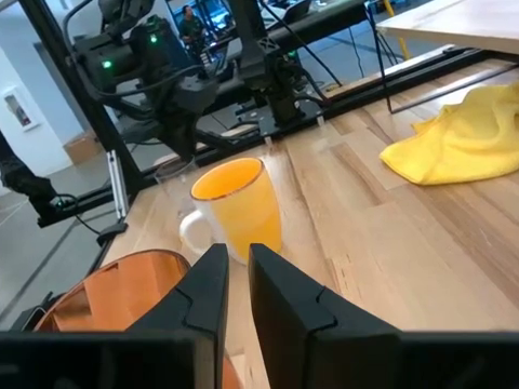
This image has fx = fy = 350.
Q1. If a grasp were aimed at the exact centre of this view, on which side of the gripper would the yellow cloth at (473,145) be, left or right?
A1. right

Q2. If you covered the right half of this photo with your hand, would most of the yellow cloth at (473,145) still be visible?
A2. no

